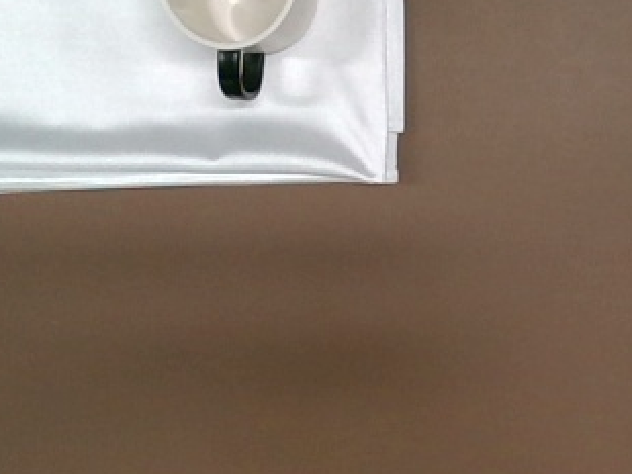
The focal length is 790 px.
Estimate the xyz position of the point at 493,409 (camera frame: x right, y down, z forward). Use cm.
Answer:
(14.0, 13.6, 61.1)

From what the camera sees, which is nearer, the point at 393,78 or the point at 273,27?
the point at 273,27

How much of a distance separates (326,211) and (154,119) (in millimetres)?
148

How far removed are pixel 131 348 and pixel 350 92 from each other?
0.888 ft

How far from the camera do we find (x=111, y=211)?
657 mm

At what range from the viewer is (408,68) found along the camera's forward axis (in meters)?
0.593

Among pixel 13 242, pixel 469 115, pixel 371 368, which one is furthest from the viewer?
pixel 13 242

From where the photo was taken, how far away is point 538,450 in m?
0.607

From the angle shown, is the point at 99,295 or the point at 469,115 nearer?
the point at 469,115

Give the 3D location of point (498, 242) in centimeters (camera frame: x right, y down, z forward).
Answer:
(14.0, 0.4, 59.5)

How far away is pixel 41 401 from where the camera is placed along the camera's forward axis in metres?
0.690

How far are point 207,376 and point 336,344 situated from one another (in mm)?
108

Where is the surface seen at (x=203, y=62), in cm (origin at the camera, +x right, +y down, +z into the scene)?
(-8.3, -13.3, 62.2)

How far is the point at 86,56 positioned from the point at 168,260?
0.169 m

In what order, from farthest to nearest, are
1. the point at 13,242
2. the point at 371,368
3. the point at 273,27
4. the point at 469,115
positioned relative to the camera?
the point at 13,242 → the point at 371,368 → the point at 469,115 → the point at 273,27

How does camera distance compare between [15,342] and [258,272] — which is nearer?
[258,272]

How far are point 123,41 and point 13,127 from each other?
0.110 metres

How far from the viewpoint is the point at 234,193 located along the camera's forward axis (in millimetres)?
634

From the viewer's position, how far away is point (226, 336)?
65.0 centimetres

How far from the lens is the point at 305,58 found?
0.602 meters

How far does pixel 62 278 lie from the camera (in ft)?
2.206

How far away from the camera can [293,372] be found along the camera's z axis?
64.2 cm

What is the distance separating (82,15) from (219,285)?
23.1 centimetres
